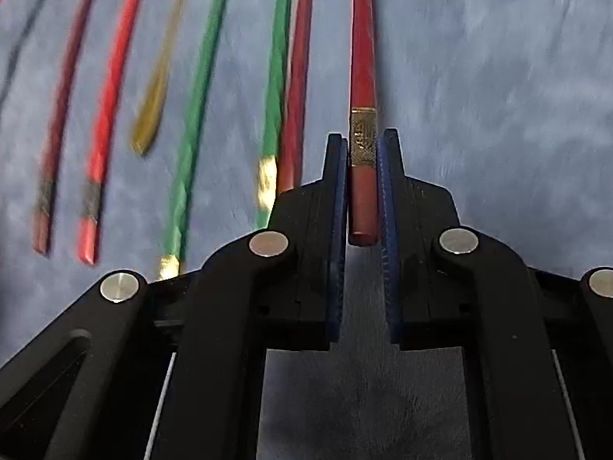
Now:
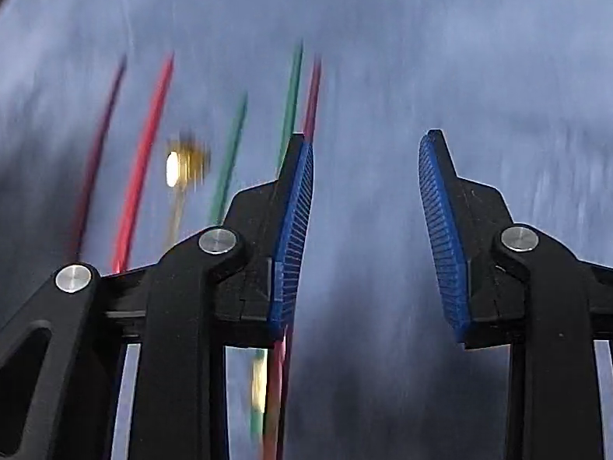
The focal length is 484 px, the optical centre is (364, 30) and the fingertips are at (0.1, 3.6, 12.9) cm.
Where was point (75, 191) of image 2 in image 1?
[70, 21]
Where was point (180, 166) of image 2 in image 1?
out of view
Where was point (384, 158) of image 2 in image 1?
out of view
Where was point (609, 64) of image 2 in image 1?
out of view
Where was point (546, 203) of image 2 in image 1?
out of view
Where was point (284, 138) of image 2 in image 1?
out of view
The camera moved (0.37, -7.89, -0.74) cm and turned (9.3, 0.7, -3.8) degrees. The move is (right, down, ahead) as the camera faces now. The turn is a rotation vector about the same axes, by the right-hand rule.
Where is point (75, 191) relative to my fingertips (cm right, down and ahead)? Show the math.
In image 1: (70, 21)
Lens distortion: too large to triangulate
Depth by eye ≈ 25.4 cm
Right of the camera ≈ -18.3 cm
Down from the camera ≈ 10.2 cm
Offset = (right, down, depth) - fingertips = (-18.3, 10.2, 25.4) - (0.1, 3.6, 12.9) = (-18.4, 6.6, 12.5) cm
Would closing now pinch that exact spot? no
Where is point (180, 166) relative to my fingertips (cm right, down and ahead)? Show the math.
In image 1: out of view, so can't triangulate
Depth by eye ≈ 25.2 cm
Right of the camera ≈ -10.4 cm
Down from the camera ≈ 7.7 cm
Offset = (right, down, depth) - fingertips = (-10.4, 7.7, 25.2) - (0.1, 3.6, 12.9) = (-10.5, 4.1, 12.3) cm
Would closing now pinch that exact spot? no
